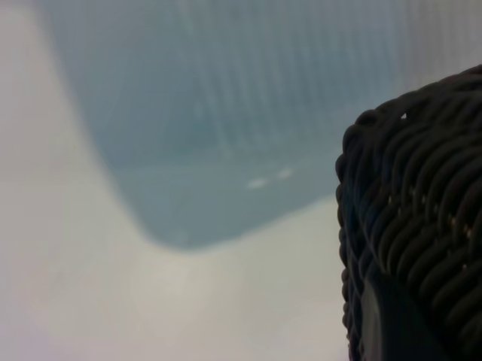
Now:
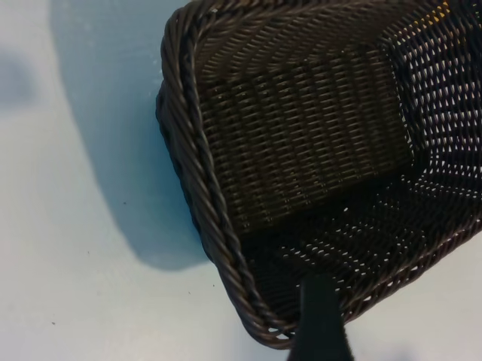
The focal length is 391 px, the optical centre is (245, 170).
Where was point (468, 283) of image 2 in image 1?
out of view
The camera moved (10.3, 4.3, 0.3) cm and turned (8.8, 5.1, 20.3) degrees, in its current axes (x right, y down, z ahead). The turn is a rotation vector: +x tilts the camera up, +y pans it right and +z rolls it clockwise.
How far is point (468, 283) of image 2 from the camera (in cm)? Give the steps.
Same point in image 1: out of view, so can't triangulate
Depth ≈ 31.5 cm
